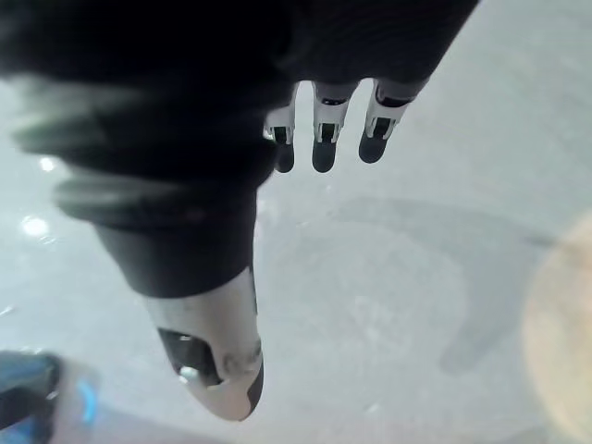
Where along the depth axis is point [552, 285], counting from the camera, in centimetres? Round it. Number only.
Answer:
24
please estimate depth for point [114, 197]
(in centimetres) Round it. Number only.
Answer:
5
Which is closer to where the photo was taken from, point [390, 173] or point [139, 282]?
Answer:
point [139, 282]
